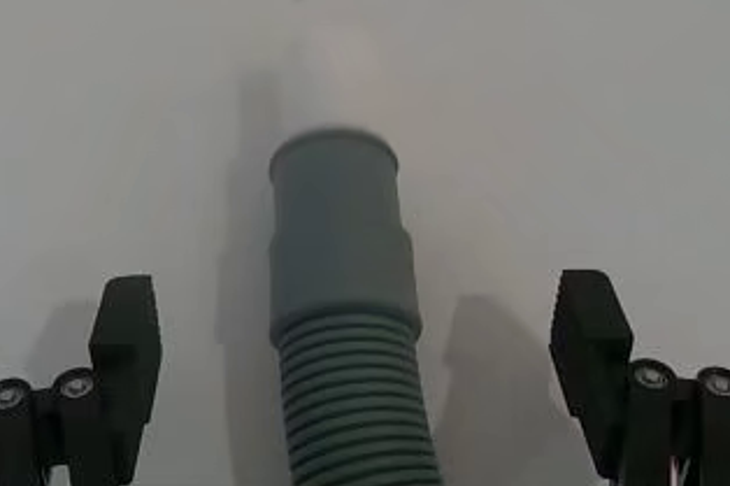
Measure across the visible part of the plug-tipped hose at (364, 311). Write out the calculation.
Actual size: about 2.6 cm
Opposite edges: (271, 324), (417, 305)
Apparent size = sqrt((417 - 271)^2 + (324 - 305)^2) = 147 px
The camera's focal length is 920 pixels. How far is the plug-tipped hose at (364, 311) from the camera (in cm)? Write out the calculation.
Distance from the camera = focal length * actual size / apparent size = 920 * 2.6 / 147 = 16.3 cm
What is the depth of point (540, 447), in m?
0.17
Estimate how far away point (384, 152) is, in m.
0.18
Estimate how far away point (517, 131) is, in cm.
19.9
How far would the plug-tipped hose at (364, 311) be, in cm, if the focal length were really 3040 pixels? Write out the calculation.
Distance from the camera = focal length * actual size / apparent size = 3040 * 2.6 / 147 = 53.8 cm
